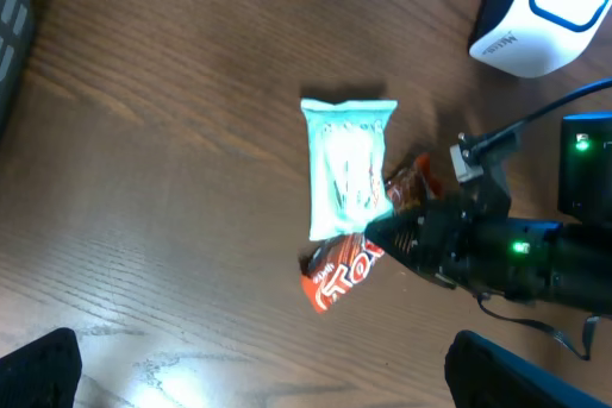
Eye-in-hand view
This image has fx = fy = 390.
how far is the orange packet near (336,268) off the gripper centerline, left or right? Round it.
=> right by 7 centimetres
Quick check: fingertips to the orange packet near (336,268), along the approach axis, how far? Round it.
=> approximately 24 centimetres
